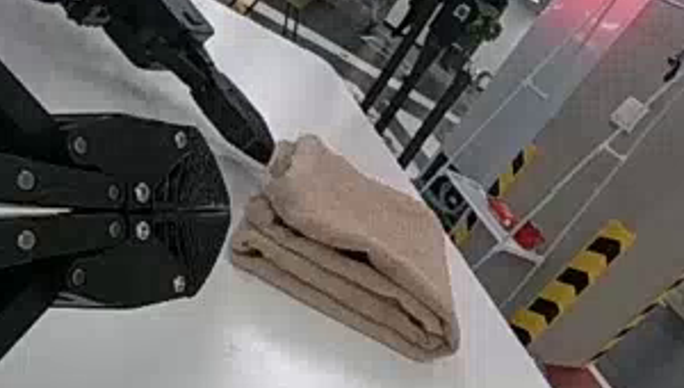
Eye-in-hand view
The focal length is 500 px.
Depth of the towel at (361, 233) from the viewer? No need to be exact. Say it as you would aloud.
Thirty-seven centimetres
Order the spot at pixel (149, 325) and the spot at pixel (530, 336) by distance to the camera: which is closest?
The spot at pixel (149, 325)
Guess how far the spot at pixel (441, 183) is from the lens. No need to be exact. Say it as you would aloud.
Two hundred eighty-nine centimetres
